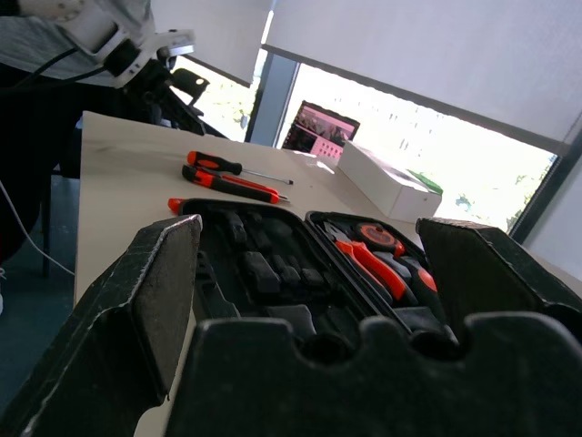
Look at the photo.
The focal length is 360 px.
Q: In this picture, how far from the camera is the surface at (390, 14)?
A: 1017 millimetres.
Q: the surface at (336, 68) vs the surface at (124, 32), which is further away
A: The surface at (336, 68).
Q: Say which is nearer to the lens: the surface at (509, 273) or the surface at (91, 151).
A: The surface at (509, 273).
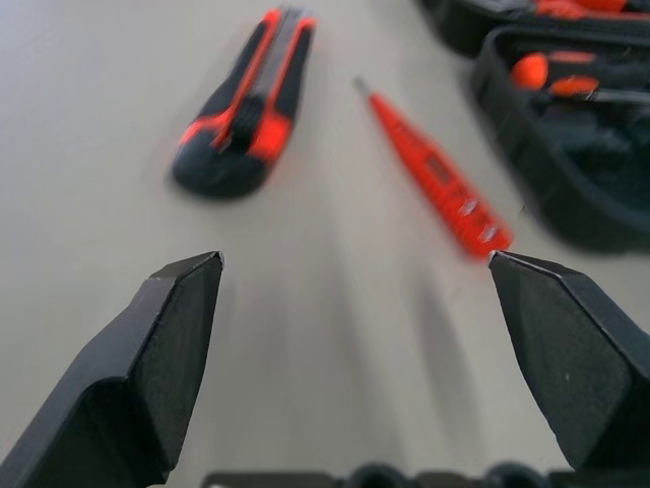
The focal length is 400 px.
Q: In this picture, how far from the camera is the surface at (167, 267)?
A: 90 millimetres.
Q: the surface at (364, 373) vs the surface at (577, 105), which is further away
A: The surface at (577, 105).
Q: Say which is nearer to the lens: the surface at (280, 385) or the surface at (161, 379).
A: The surface at (161, 379).
